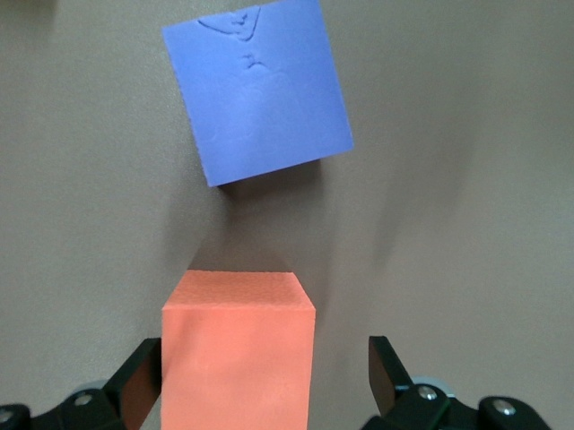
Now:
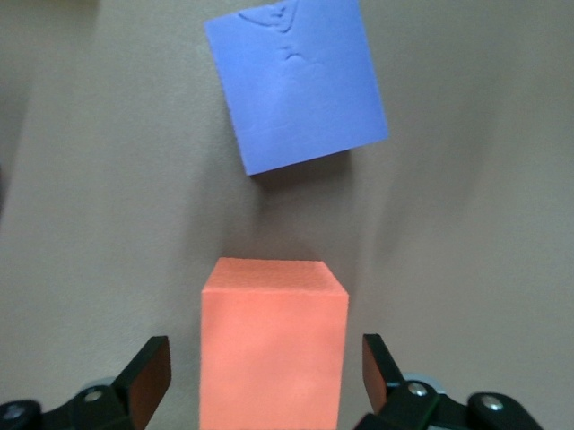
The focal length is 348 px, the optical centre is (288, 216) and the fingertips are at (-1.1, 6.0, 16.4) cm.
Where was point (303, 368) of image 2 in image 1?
[271, 385]
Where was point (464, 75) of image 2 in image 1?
[434, 83]
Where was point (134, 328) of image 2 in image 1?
[97, 346]
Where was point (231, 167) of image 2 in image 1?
[198, 176]
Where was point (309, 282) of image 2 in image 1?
[277, 296]
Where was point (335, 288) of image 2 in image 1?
[303, 302]
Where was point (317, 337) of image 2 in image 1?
[285, 352]
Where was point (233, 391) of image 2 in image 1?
[197, 412]
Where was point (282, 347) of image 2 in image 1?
[248, 364]
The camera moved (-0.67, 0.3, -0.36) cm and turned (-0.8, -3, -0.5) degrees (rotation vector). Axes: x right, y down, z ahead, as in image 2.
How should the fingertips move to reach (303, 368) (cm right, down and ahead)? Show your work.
Same point in image 1: (271, 385)
Lens distortion: small
With the camera's turn undone = (271, 385) rotated by (0.8, 3, 0.5) degrees = (288, 379)
Disparity in x = 288 - 303 = -15 px
Pixels from centre = 288 - 288 = 0 px
Depth = (focal length * move right - pixels from centre * move ahead) / disparity = (348 * (-0.67) - 0 * (-0.36)) / (-15) = (-233.16 - 0) / (-15) = -233.16 / (-15) = 15.5 cm
Right of the camera = (x - centre x) * depth / focal length = (303 - 288) * 15.5 / 348 = 0.7 cm
Down from the camera = (y - centre y) * depth / focal length = (368 - 216) * 15.5 / 348 = 6.8 cm
From the fingertips = (right, down, depth) - fingertips = (0.7, 6.8, 15.5) - (-1.1, 6.0, 16.4) = (1.8, 0.8, -0.9) cm
Between the fingers? yes
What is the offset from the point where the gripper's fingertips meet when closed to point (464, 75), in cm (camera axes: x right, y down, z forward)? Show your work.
Same point in image 1: (434, 83)
Lens distortion: small
With the camera's turn undone = (434, 83) rotated by (0.8, 3, 0.5) degrees = (458, 76)
Disparity in x = 458 - 464 = -6 px, too small to triangulate
Depth ≈ 19.8 cm
Right of the camera = (x - centre x) * depth / focal length = (464 - 288) * 19.8 / 348 = 10.0 cm
Down from the camera = (y - centre y) * depth / focal length = (75 - 216) * 19.8 / 348 = -8.0 cm
From the fingertips = (right, down, depth) - fingertips = (10.0, -8.0, 19.8) - (-1.1, 6.0, 16.4) = (11.1, -14.0, 3.4) cm
Between the fingers? no
